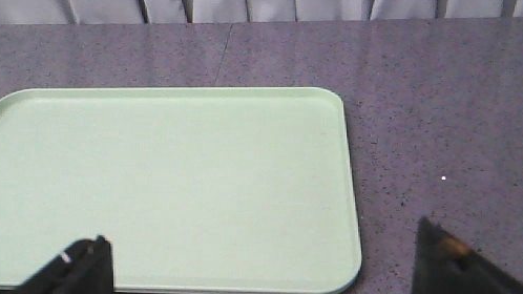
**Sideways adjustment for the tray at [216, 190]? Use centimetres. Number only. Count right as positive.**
-3.3

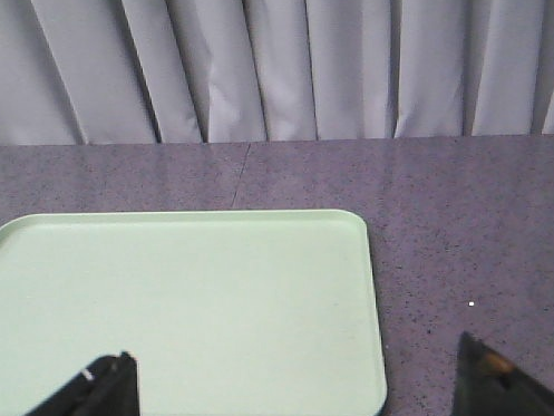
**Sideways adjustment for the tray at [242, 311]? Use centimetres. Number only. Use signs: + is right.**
-3.8

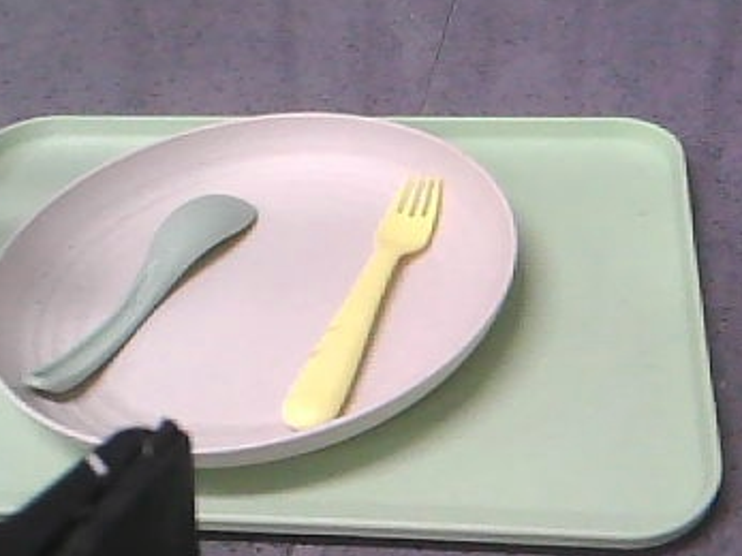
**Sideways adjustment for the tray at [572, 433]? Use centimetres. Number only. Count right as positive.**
3.3

